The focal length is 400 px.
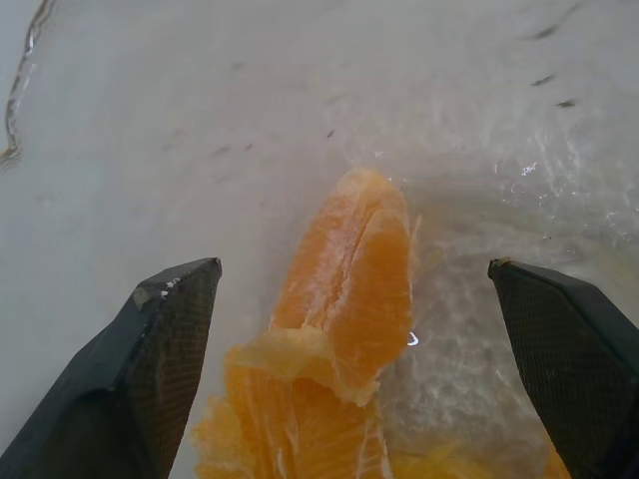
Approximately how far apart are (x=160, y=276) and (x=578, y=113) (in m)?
0.117

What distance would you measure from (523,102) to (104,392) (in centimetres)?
12.6

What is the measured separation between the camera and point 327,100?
0.457ft

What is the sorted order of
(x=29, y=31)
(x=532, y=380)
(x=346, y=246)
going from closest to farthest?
(x=532, y=380)
(x=346, y=246)
(x=29, y=31)

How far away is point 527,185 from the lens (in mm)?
109

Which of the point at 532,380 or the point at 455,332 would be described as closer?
the point at 532,380

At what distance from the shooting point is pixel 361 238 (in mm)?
100

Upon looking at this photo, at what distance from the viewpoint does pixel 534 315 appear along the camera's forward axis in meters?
0.081

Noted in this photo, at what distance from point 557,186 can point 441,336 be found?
0.052m

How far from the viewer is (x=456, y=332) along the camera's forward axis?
105mm

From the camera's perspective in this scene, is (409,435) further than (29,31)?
No

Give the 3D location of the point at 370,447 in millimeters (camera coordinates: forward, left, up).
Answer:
(89, -12, -47)

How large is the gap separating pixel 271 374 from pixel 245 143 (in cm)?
9.1

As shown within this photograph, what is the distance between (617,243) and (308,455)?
3.69 inches

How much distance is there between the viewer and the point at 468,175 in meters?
0.114

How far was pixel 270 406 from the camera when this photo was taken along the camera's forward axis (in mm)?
90

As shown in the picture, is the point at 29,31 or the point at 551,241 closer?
the point at 551,241

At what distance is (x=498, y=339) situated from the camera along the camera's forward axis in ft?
0.333

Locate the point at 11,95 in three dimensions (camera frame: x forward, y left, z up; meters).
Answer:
(0.184, 0.146, 0.069)

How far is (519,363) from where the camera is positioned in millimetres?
88

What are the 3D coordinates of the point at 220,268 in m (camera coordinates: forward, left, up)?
(0.106, 0.027, -0.008)

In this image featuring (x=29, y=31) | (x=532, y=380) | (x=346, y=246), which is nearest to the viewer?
(x=532, y=380)

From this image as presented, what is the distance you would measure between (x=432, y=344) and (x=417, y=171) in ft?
0.170
